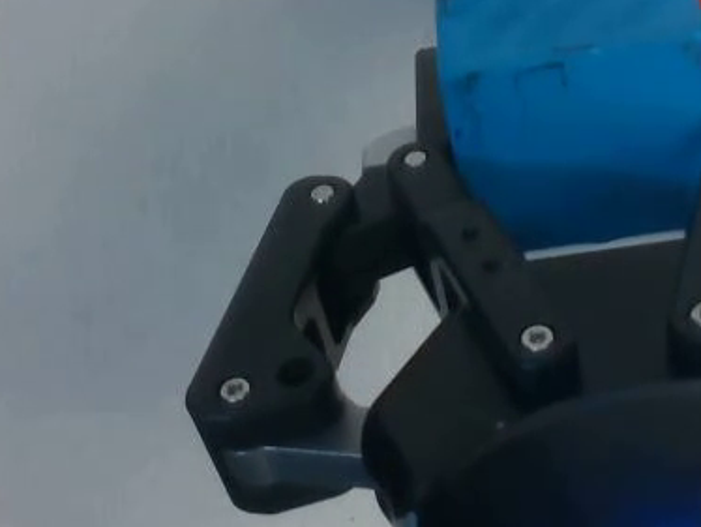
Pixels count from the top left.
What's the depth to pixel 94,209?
About 407 mm from the camera.

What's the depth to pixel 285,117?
About 374 mm from the camera.

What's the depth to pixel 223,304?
About 433 mm from the camera.

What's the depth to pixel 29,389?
About 472 mm from the camera.

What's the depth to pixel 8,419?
About 485 mm from the camera.

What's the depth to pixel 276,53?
About 359 mm from the camera.

